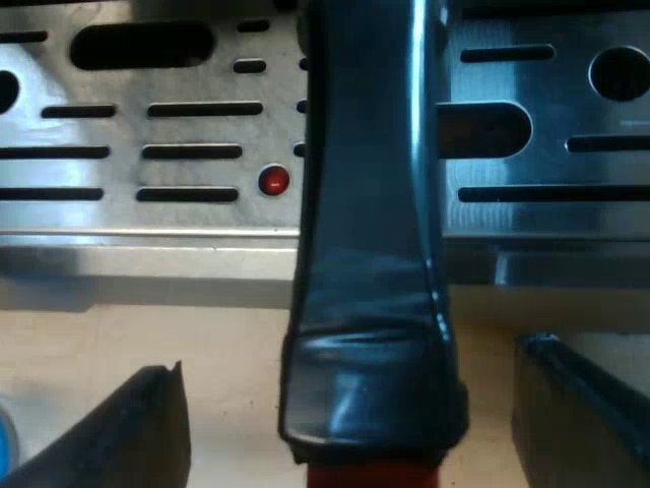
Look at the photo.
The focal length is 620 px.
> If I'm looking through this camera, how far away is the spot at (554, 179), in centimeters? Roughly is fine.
19 centimeters.
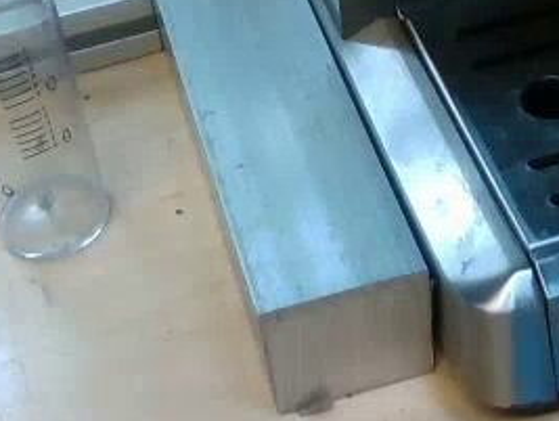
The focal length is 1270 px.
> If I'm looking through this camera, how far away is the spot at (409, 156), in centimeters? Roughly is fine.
39 centimeters.
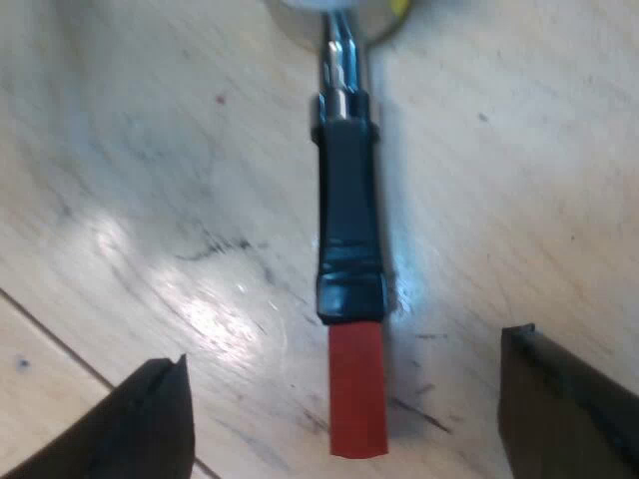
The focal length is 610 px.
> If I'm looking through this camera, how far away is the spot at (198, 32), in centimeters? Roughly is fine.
25 centimeters.
